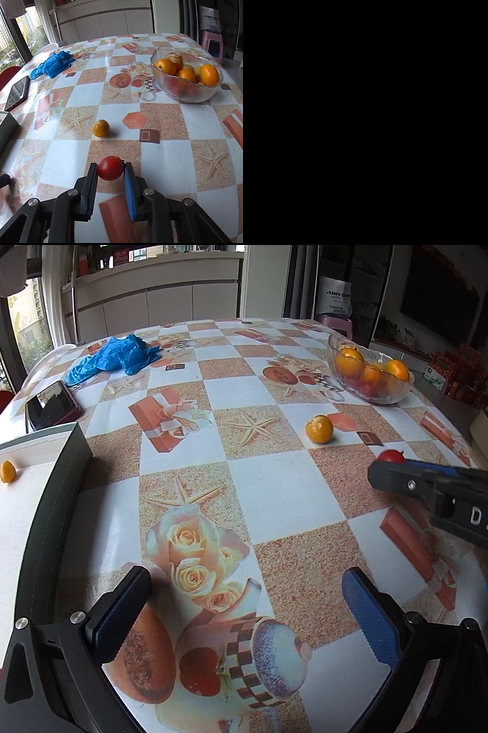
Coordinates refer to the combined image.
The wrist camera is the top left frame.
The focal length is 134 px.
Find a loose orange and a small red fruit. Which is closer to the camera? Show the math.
Loose orange: pixel (100, 127), depth ≈ 16.0 cm
Small red fruit: pixel (110, 168), depth ≈ 10.9 cm
Depths: 10.9 < 16.0
Closer to the camera: small red fruit
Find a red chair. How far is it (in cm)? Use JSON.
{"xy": [7, 76], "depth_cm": 73.5}
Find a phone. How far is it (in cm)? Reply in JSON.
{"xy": [17, 93], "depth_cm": 30.1}
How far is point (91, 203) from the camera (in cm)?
7.5
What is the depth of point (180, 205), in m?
0.065
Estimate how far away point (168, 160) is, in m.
0.139
